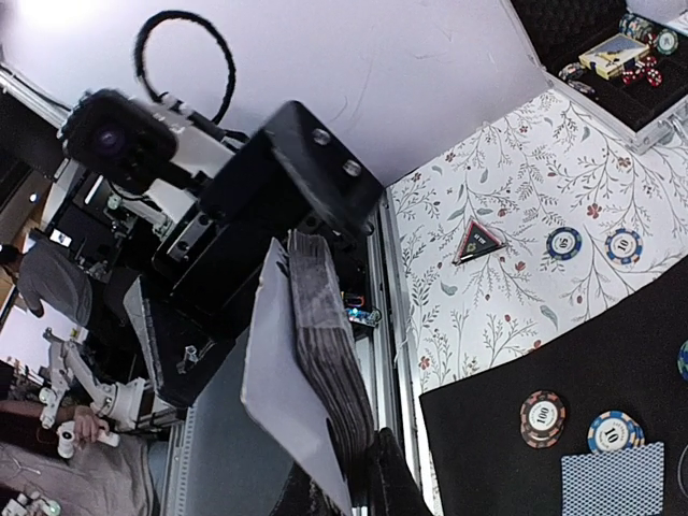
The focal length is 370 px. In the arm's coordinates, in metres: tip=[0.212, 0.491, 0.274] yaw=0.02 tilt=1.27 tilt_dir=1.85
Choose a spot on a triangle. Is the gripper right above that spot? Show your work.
Triangle: at (478, 242)
Where the gripper would land: (546, 473)
Error right in the picture ≈ -0.003 m
Error up in the picture ≈ 0.267 m
Picture right, in the arm's axes = (cos(yaw), sin(yaw)) = (cos(0.02), sin(0.02)) = (1.000, 0.020)
Picture up, in the arm's axes = (-sin(yaw), cos(yaw)) = (-0.020, 1.000)
Move = error right × picture right + error up × picture up = -0.003 × (1.000, 0.020) + 0.267 × (-0.020, 1.000) = (-0.008, 0.267) m
Target = tip + move = (0.212, 0.491) + (-0.008, 0.267) = (0.204, 0.758) m
Length of the move = √((-0.008)² + 0.267²) = 0.267 m
Lined up (within 0.02 m)? 0.267 ≥ 0.02, so no
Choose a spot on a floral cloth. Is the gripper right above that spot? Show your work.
Floral cloth: at (541, 171)
Where the gripper would land: (546, 473)
Error right in the picture ≈ 0.107 m
Error up in the picture ≈ 0.321 m
Picture right, in the arm's axes = (cos(yaw), sin(yaw)) = (cos(0.02), sin(0.02)) = (1.000, 0.020)
Picture up, in the arm's axes = (-sin(yaw), cos(yaw)) = (-0.020, 1.000)
Move = error right × picture right + error up × picture up = 0.107 × (1.000, 0.020) + 0.321 × (-0.020, 1.000) = (0.101, 0.323) m
Target = tip + move = (0.212, 0.491) + (0.101, 0.323) = (0.313, 0.814) m
Length of the move = √(0.101² + 0.323²) = 0.338 m
Lined up (within 0.02 m)? 0.338 ≥ 0.02, so no
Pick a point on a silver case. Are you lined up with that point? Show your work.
Silver case: at (643, 142)
Where the gripper would land: (546, 473)
Error right in the picture ≈ 0.230 m
Error up in the picture ≈ 0.263 m
Picture right, in the arm's axes = (cos(yaw), sin(yaw)) = (cos(0.02), sin(0.02)) = (1.000, 0.020)
Picture up, in the arm's axes = (-sin(yaw), cos(yaw)) = (-0.020, 1.000)
Move = error right × picture right + error up × picture up = 0.230 × (1.000, 0.020) + 0.263 × (-0.020, 1.000) = (0.225, 0.268) m
Target = tip + move = (0.212, 0.491) + (0.225, 0.268) = (0.437, 0.759) m
Length of the move = √(0.225² + 0.268²) = 0.350 m
Lined up (within 0.02 m)? 0.350 ≥ 0.02, so no
